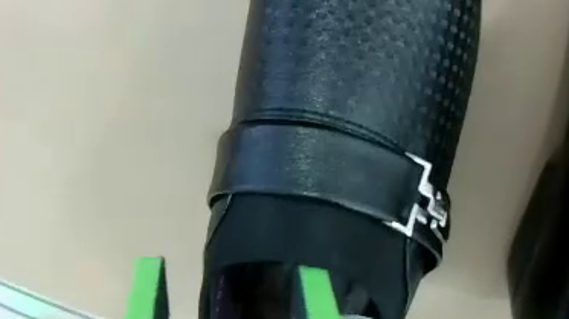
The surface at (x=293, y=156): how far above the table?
About 8.3cm.

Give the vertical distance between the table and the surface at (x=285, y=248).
About 9.7cm.

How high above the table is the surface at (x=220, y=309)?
About 9.4cm.

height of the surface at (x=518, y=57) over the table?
About 0.0cm.

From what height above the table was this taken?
About 22.6cm.

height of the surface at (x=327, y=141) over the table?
About 7.9cm.

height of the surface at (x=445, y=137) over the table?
About 5.7cm.

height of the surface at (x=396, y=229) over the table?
About 8.3cm.

